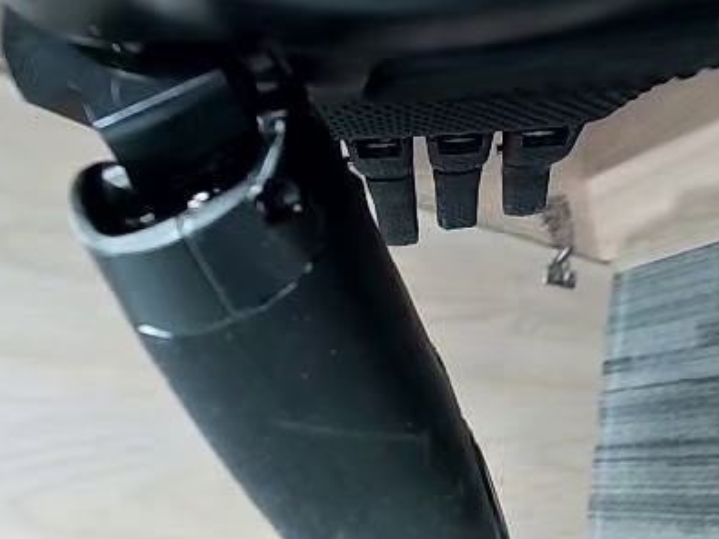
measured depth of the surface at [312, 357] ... 7 centimetres
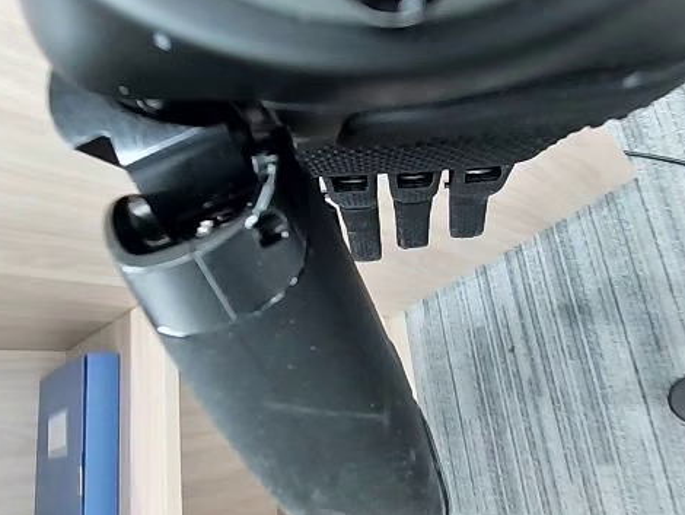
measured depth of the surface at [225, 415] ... 7 centimetres
